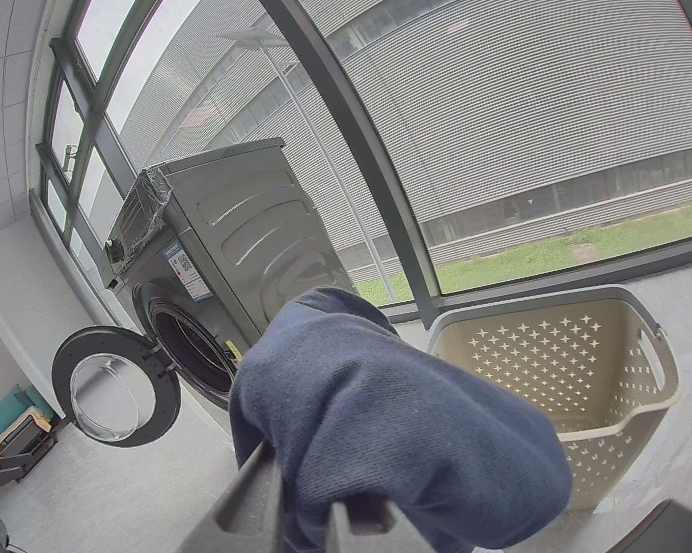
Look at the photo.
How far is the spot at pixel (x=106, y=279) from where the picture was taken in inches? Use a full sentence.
The spot at pixel (x=106, y=279) appears at a camera distance of 23.0 inches.
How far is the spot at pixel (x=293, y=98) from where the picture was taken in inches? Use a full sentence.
The spot at pixel (x=293, y=98) appears at a camera distance of 35.3 inches.
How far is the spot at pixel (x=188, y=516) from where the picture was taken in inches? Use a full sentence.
The spot at pixel (x=188, y=516) appears at a camera distance of 22.4 inches.
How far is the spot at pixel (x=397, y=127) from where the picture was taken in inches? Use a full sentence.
The spot at pixel (x=397, y=127) appears at a camera distance of 34.1 inches.
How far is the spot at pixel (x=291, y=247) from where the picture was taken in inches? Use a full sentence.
The spot at pixel (x=291, y=247) appears at a camera distance of 22.6 inches.
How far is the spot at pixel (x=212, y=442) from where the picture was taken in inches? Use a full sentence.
The spot at pixel (x=212, y=442) appears at a camera distance of 35.1 inches.
